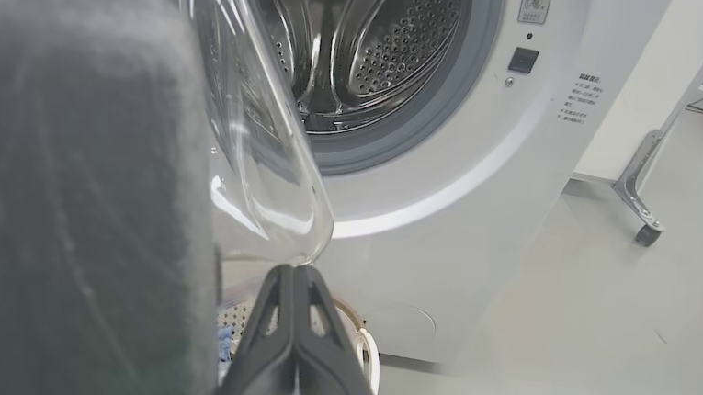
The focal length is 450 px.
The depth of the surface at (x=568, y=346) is 82 cm.
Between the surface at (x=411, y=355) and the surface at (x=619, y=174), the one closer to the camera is the surface at (x=411, y=355).
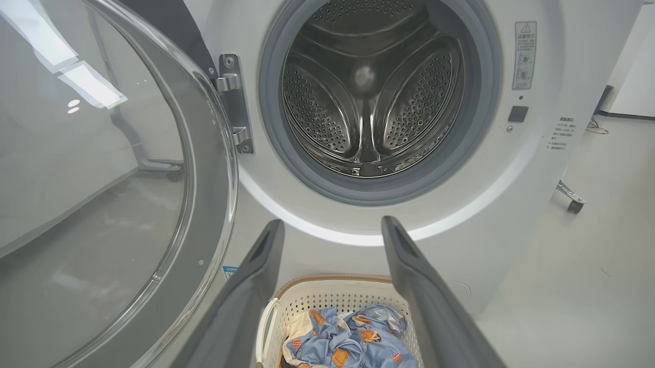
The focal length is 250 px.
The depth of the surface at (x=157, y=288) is 23 cm.
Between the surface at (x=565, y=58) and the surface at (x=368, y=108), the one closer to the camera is the surface at (x=565, y=58).
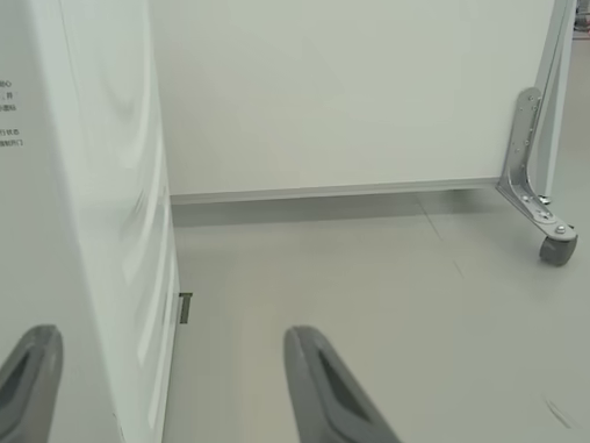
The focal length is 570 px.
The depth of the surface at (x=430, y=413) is 70 cm.
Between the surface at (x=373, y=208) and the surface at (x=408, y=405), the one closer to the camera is the surface at (x=408, y=405).
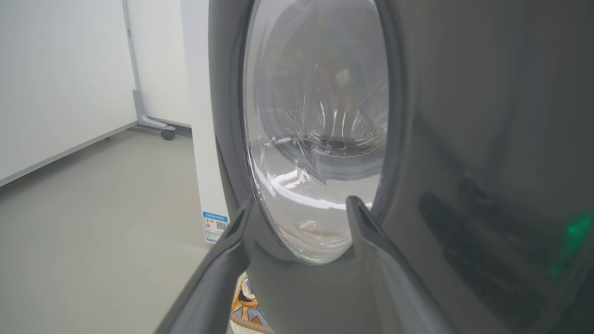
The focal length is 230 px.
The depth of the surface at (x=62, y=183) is 78 cm.
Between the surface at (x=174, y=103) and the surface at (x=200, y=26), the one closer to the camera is the surface at (x=200, y=26).
